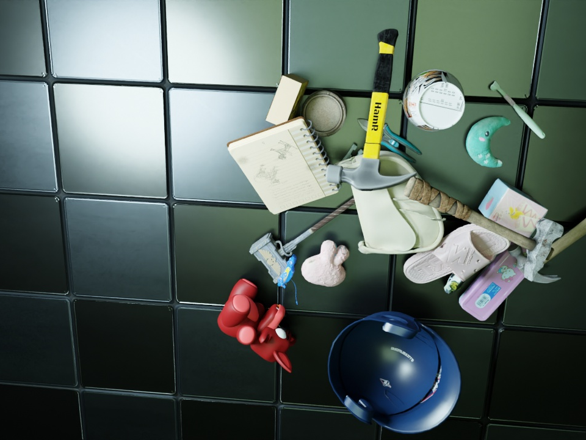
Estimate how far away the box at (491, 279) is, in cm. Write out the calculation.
Endpoints: (521, 250), (465, 311)
Real size ≈ 18.1 cm
Size in the image = sqrt((521 - 465)^2 + (311 - 250)^2) = 83 px
Focal length ≈ 560 px
Distance from the camera = focal length * real size / size in the image = 560 * 18.1 / 83 = 122.1 cm
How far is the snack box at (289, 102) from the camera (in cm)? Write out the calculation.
Endpoints: (296, 75), (277, 124)
Real size ≈ 10.4 cm
Size in the image = sqrt((296 - 277)^2 + (124 - 75)^2) = 53 px
Distance from the camera = focal length * real size / size in the image = 560 * 10.4 / 53 = 109.9 cm
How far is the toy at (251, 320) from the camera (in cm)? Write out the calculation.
Endpoints: (217, 316), (291, 366)
Real size ≈ 19.5 cm
Size in the image = sqrt((291 - 217)^2 + (366 - 316)^2) = 89 px
Distance from the camera = focal length * real size / size in the image = 560 * 19.5 / 89 = 122.7 cm
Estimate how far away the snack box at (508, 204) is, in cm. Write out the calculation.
Endpoints: (483, 197), (535, 228)
Real size ≈ 12.3 cm
Size in the image = sqrt((535 - 483)^2 + (228 - 197)^2) = 61 px
Distance from the camera = focal length * real size / size in the image = 560 * 12.3 / 61 = 112.9 cm
